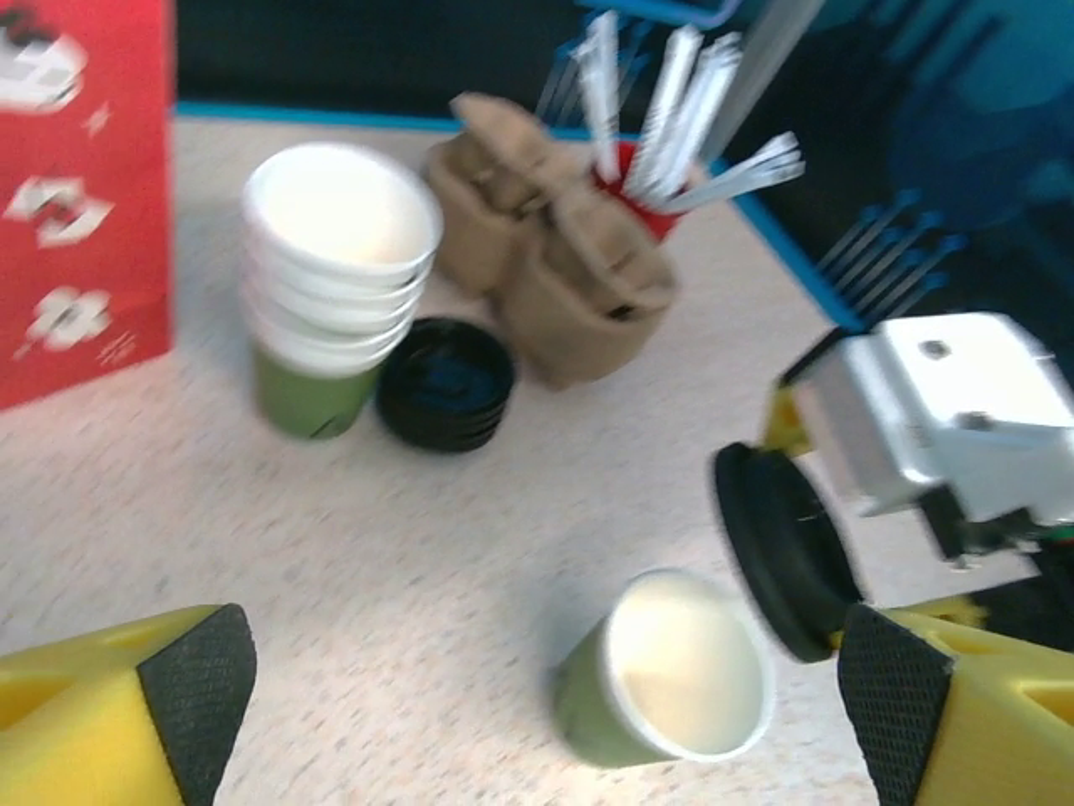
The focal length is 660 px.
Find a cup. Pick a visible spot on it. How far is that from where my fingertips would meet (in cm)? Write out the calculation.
Where the fingertips would meet: pixel (545, 642), depth ≈ 9.3 cm
Cup: pixel (668, 680), depth ≈ 34.2 cm
Forward = object depth - fingertip depth = 34.2 - 9.3 = 24.9 cm
Right of the fingertips ≈ 6.8 cm
Down from the fingertips ≈ 11.2 cm
Total distance = √(forward² + right² + down²) = √(24.9² + 6.8² + 11.2²) = 28.1 cm
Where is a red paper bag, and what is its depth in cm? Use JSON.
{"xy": [84, 66], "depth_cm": 25.9}
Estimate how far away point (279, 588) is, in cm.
36.1
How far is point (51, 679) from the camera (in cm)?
7.1
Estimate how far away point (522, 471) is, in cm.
47.0
